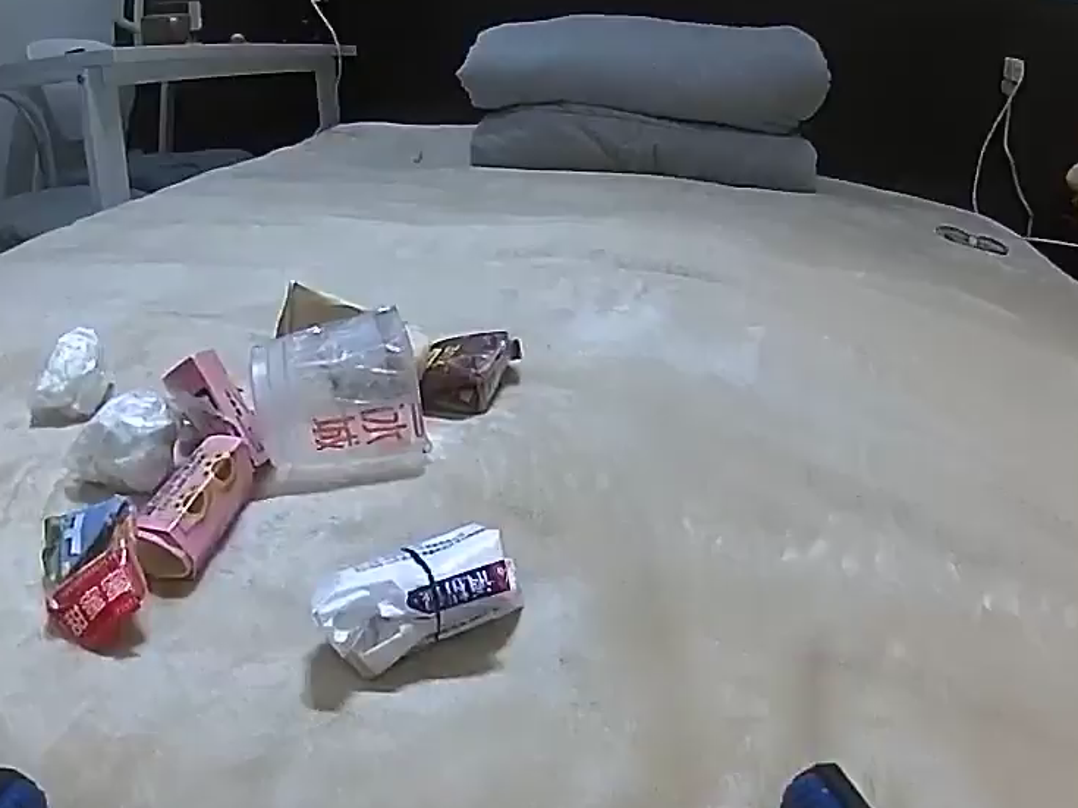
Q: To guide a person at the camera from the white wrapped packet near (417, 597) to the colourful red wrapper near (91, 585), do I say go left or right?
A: Left
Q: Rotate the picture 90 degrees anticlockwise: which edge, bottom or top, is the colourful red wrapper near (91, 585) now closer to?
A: Bottom
